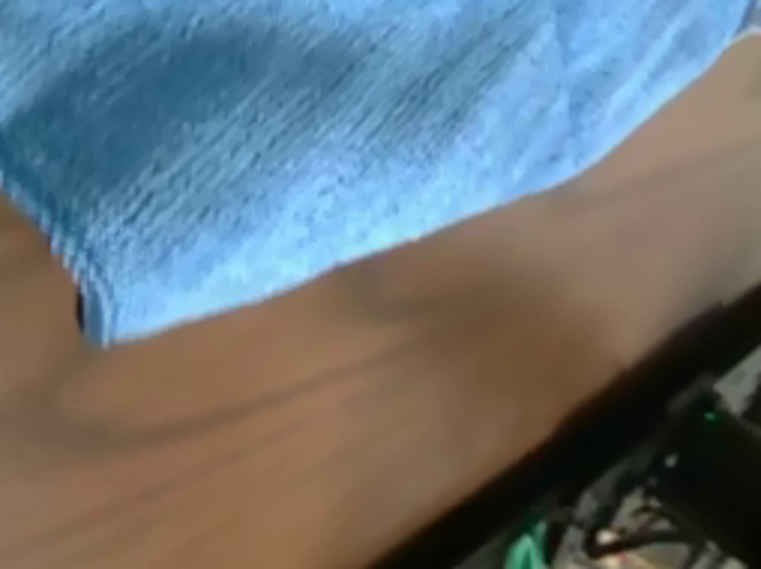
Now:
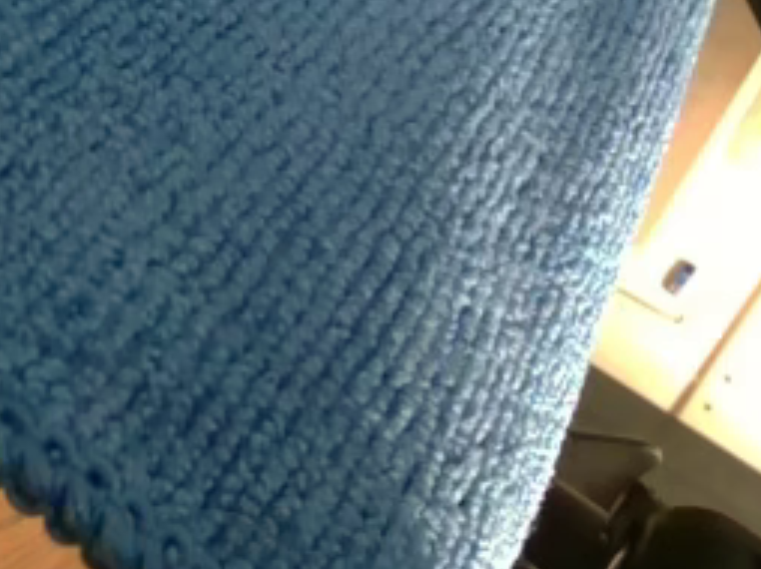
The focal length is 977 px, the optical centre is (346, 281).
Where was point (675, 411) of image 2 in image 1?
out of view
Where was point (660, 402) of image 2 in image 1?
out of view
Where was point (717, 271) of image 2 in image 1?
out of view
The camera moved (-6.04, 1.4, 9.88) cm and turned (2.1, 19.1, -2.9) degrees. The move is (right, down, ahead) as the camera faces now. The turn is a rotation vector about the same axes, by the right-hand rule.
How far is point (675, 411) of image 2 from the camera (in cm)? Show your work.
Same point in image 1: out of view, so can't triangulate
Estimated depth ≈ 347.0 cm
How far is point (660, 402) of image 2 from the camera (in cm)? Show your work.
Same point in image 1: out of view, so can't triangulate
Estimated depth ≈ 348.3 cm
